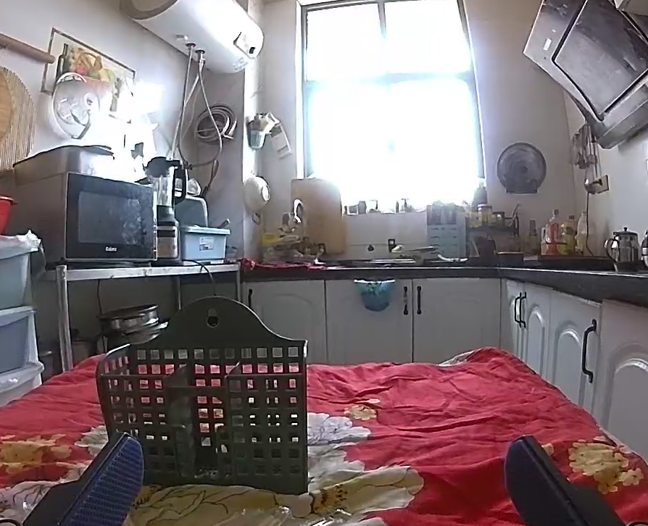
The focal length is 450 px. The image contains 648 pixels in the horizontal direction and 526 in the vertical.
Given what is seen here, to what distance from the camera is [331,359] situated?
2085mm

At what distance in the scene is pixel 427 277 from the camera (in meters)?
1.976

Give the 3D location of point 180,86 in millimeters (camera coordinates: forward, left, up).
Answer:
(2276, 792, 1007)

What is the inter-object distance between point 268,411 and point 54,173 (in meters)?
1.177

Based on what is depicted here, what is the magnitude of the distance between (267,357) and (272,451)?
0.303 ft

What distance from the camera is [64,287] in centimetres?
104.5

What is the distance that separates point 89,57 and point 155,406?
1.843 meters

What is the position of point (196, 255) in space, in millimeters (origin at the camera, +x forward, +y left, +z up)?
(1903, 557, 41)

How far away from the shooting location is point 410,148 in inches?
104.04

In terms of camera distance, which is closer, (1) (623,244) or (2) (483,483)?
(2) (483,483)

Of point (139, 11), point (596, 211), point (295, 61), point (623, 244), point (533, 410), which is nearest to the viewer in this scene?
point (533, 410)

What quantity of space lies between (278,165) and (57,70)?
5.011ft

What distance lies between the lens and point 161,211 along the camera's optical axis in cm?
163.4

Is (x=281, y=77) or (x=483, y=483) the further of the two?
(x=281, y=77)

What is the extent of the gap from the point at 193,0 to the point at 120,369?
6.329ft

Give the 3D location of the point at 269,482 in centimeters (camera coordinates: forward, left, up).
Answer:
(32.3, 4.4, -17.4)

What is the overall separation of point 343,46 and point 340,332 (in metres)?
1.954

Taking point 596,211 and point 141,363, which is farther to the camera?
point 596,211

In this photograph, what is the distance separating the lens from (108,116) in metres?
1.730

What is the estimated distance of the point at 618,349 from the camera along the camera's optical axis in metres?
0.627

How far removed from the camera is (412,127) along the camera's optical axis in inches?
104.23

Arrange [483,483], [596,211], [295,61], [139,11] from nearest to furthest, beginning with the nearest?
[483,483] → [139,11] → [596,211] → [295,61]

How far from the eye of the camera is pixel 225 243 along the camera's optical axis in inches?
86.02
